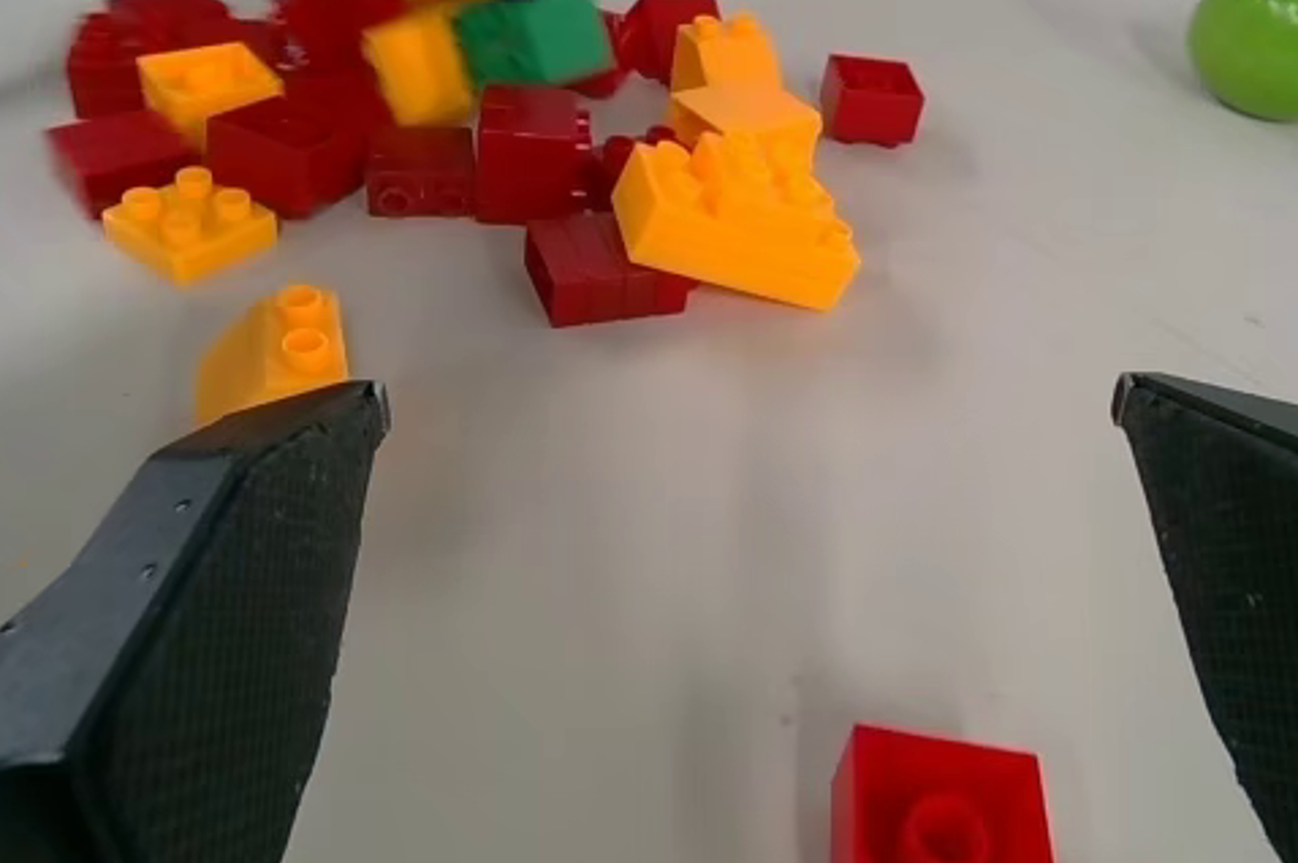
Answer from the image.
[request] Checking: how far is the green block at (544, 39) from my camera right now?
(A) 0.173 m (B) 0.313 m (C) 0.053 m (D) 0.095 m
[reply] (B) 0.313 m
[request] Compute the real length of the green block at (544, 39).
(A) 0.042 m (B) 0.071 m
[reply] (A) 0.042 m
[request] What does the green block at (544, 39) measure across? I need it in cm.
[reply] 2.4 cm
